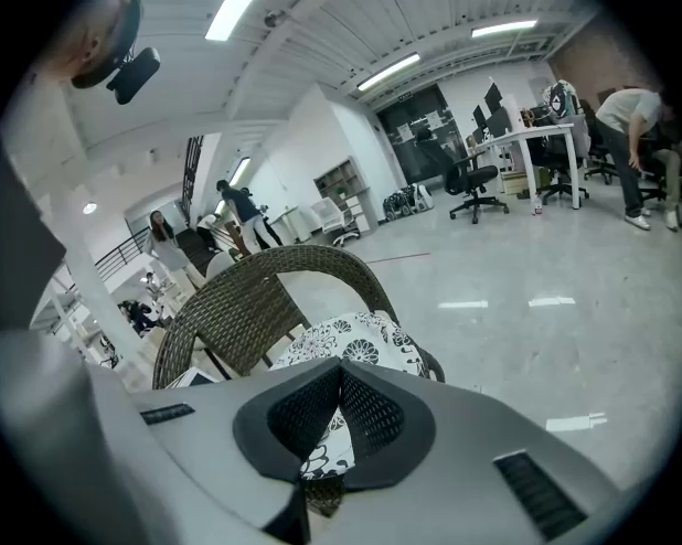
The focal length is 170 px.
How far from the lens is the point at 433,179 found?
3.82 meters

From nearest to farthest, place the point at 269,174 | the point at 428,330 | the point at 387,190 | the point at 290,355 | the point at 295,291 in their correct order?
1. the point at 290,355
2. the point at 428,330
3. the point at 295,291
4. the point at 387,190
5. the point at 269,174

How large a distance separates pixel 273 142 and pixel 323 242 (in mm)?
2522

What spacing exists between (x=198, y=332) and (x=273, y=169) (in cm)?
406.0

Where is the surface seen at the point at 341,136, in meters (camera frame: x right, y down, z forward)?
(0.005, -2.215, 2.268)

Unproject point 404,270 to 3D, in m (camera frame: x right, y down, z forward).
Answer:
(0.498, -0.014, 1.255)

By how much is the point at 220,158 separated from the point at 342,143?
2.41 metres

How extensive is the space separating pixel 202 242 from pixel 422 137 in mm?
5478

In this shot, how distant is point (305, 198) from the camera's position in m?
3.27

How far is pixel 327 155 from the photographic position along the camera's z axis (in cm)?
255.0

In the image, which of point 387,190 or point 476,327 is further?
point 387,190

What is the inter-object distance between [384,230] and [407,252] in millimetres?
1092

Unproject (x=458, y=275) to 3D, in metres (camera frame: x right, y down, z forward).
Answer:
(0.730, 0.016, 0.907)

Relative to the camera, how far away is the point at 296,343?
1.473 feet

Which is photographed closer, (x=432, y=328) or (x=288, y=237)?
(x=432, y=328)

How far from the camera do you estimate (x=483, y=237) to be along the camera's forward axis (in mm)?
1084

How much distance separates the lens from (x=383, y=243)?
2.00 m

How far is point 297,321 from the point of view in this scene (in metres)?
0.48

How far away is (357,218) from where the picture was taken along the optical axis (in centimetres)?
258.5

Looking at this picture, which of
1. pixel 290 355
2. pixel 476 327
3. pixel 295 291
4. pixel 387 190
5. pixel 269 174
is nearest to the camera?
pixel 290 355

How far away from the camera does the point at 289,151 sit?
2.86 metres

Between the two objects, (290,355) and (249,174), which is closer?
(290,355)

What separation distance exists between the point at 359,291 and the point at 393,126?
17.297 ft
